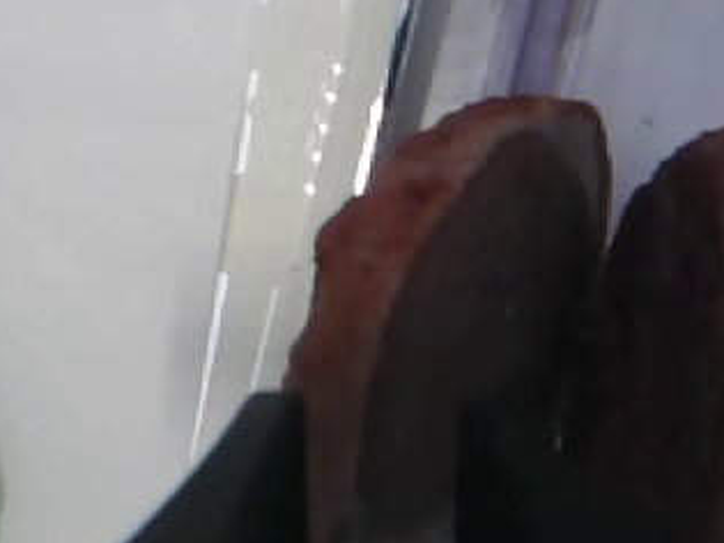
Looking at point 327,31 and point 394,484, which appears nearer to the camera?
point 394,484

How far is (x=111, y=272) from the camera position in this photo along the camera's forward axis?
0.713 feet

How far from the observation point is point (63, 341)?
0.722 feet

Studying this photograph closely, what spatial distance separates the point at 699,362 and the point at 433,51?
90mm

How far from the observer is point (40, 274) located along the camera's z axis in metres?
0.218

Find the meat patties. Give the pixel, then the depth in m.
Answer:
[451, 366], 0.143 m

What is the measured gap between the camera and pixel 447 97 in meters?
0.213

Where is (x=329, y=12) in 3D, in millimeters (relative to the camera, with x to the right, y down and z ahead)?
(-6, -48, 208)

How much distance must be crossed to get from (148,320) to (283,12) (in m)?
0.065

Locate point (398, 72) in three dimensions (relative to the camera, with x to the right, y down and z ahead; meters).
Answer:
(0.007, -0.037, 0.210)

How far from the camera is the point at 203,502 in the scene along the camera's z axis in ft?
0.308

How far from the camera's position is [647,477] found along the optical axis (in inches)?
6.27

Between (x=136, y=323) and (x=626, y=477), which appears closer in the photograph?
(x=626, y=477)

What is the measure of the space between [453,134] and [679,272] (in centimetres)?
4.3

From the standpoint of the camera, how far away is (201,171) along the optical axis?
0.213m

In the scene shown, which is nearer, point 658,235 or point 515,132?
point 515,132

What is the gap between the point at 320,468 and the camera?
5.23 inches

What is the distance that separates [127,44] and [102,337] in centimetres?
5.6
